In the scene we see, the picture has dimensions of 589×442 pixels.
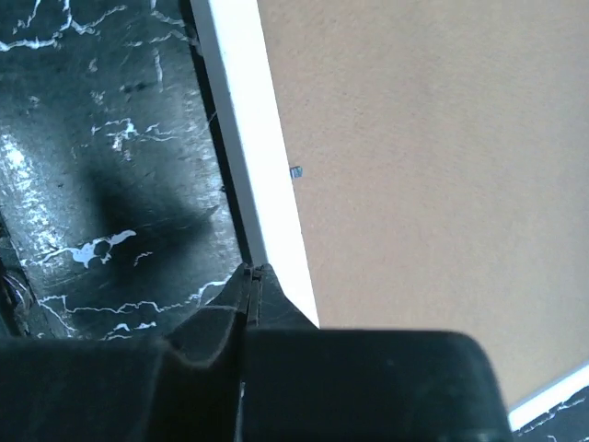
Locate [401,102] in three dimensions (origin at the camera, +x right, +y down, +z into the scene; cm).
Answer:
(5.1, -5.7, 19.4)

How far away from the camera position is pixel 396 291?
0.716 ft

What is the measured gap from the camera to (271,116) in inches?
6.32

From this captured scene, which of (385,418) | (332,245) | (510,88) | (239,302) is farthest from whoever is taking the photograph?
(510,88)

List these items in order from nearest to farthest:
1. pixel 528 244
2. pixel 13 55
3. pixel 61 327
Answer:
1. pixel 13 55
2. pixel 61 327
3. pixel 528 244

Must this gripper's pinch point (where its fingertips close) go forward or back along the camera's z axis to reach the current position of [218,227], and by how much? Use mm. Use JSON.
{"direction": "forward", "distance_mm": 34}

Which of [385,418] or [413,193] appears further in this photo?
[413,193]

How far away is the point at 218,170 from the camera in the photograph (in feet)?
0.58

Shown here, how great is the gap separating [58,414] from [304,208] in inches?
6.27

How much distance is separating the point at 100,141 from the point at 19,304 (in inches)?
2.92

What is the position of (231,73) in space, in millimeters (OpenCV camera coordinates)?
(-24, -56, 150)

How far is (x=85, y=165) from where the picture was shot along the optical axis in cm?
15.4

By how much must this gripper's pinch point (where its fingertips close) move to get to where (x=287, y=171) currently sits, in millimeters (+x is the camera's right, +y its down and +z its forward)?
(13, -40, 19)

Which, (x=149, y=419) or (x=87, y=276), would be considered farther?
(x=87, y=276)

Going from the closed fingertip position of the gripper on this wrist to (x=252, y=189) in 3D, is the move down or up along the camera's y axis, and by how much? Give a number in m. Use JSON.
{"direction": "up", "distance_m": 0.032}

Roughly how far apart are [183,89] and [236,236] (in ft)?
0.23

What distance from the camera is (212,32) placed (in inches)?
5.87

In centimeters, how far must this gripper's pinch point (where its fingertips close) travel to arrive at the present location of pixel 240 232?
4.3

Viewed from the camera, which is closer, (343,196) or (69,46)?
(69,46)

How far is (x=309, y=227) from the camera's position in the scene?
188 millimetres

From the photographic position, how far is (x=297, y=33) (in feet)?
0.55

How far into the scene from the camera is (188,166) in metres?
0.17

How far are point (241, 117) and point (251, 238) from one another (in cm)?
5.2

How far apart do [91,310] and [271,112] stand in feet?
0.37

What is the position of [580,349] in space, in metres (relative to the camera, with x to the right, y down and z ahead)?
(0.211, 0.095, 0.303)

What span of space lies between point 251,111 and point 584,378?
1.049 feet

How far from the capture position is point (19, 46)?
137mm
